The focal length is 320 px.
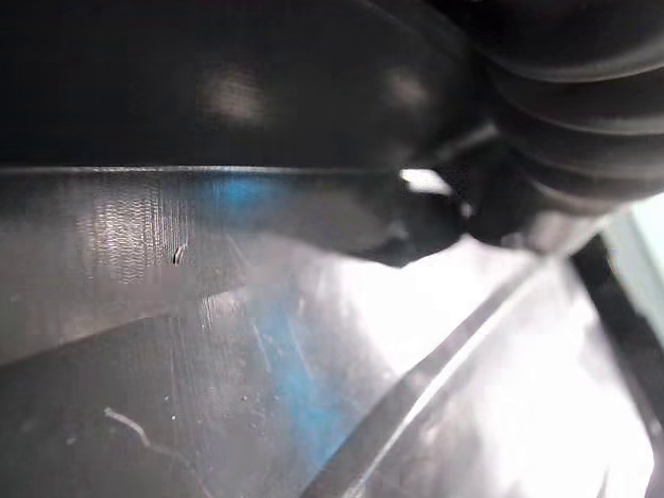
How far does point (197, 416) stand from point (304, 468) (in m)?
0.040

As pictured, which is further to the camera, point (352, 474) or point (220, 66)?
point (352, 474)

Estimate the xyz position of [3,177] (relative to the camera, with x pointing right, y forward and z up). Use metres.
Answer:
(-0.066, 0.066, 0.014)

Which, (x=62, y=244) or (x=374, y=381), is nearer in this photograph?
(x=62, y=244)

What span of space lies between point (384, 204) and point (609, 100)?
0.086 meters

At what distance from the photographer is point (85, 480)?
7.2cm

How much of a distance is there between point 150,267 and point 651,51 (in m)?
0.124

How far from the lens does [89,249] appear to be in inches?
3.04

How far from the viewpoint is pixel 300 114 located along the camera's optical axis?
10.0cm

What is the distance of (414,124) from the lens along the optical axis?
127 millimetres

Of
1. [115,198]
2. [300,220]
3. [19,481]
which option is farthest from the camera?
[300,220]

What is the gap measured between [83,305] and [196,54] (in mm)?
62

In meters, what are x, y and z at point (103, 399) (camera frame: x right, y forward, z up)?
(-0.051, 0.072, -0.034)

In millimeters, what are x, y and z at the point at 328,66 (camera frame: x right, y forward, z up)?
(-1, 93, 52)

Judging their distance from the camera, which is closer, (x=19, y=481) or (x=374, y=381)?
(x=19, y=481)

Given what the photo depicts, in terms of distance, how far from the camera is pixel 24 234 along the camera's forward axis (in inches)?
2.64

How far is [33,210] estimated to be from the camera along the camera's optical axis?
70 mm

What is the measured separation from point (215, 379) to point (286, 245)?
4.8 centimetres

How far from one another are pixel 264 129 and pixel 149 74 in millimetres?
32

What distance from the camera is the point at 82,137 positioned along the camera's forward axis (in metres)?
0.075

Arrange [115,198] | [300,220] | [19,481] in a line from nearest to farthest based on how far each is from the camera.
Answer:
[19,481] < [115,198] < [300,220]

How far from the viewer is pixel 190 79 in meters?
0.080

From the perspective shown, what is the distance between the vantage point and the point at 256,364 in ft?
0.317
